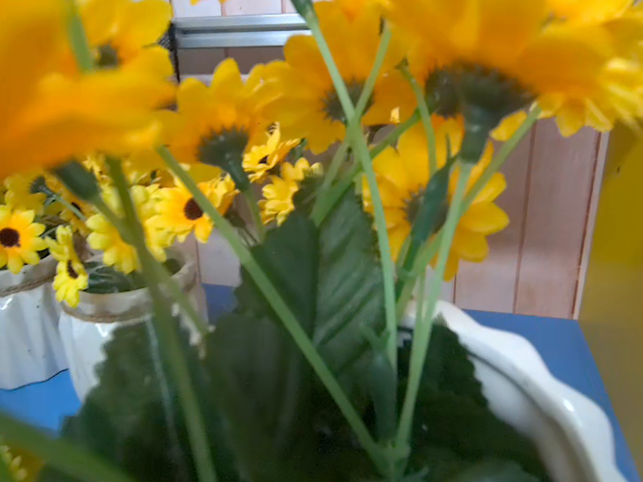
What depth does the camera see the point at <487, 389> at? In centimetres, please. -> I'd say 8.8cm.
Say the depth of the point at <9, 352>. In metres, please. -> Roughly 0.344m.
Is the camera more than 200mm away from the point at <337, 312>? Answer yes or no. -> no
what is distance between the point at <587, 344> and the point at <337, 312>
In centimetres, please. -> Roughly 34.7cm in a straight line.
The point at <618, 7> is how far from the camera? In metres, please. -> 0.088m from the camera.
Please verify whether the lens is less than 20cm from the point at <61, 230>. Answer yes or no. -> no
